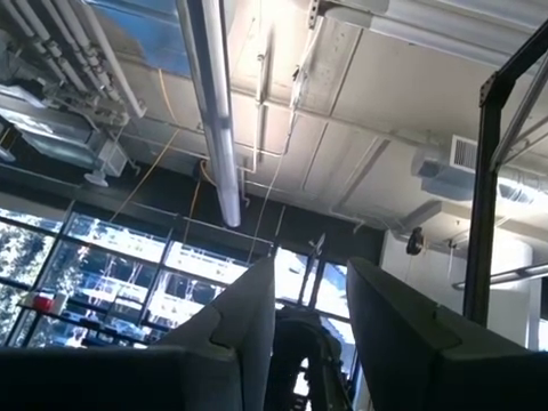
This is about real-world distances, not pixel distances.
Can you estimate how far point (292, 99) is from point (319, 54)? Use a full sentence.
The estimated distance from point (292, 99) to point (319, 54) is 1.5 feet.

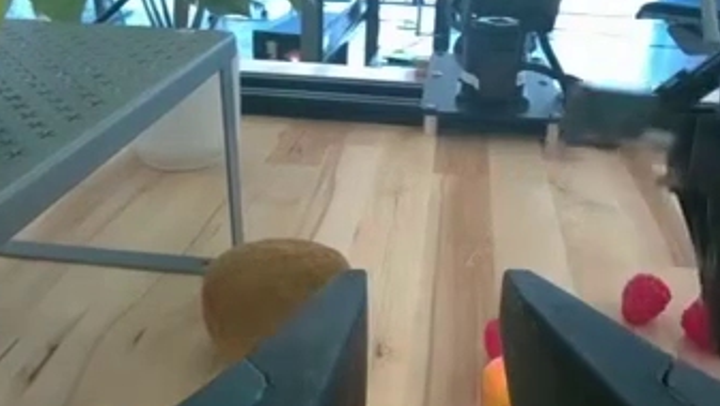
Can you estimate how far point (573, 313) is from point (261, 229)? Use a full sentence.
The estimated distance from point (573, 313) to point (261, 229) is 1.2 feet.

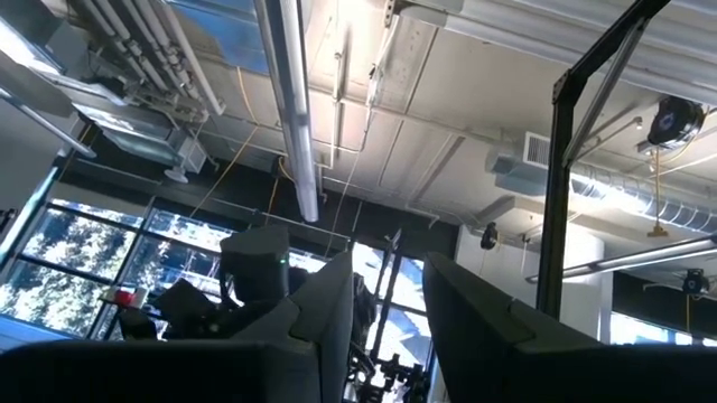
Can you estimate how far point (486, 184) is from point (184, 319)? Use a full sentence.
The estimated distance from point (486, 184) to point (184, 319) is 10.8 feet.

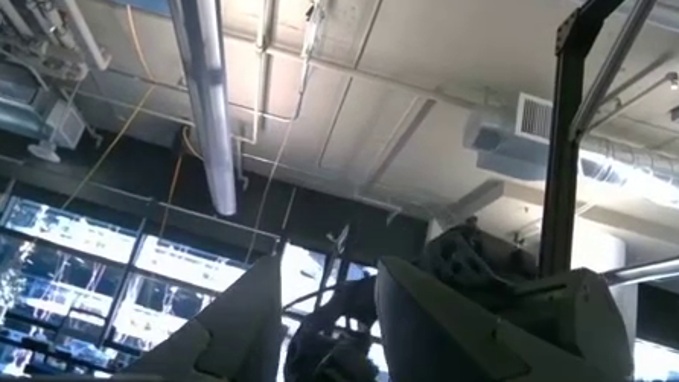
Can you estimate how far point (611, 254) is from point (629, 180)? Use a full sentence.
The estimated distance from point (611, 254) to point (629, 180) is 3.6 feet.

